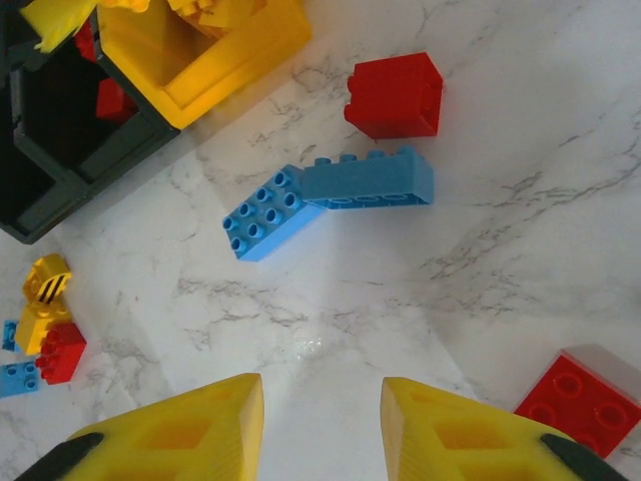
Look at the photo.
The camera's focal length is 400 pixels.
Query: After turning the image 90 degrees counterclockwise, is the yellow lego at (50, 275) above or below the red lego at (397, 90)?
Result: below
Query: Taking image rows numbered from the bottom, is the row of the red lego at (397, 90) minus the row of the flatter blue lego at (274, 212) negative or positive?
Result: positive
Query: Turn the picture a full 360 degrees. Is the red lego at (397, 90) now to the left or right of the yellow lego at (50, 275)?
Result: right
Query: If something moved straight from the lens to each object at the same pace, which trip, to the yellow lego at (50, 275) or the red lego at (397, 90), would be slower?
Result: the yellow lego
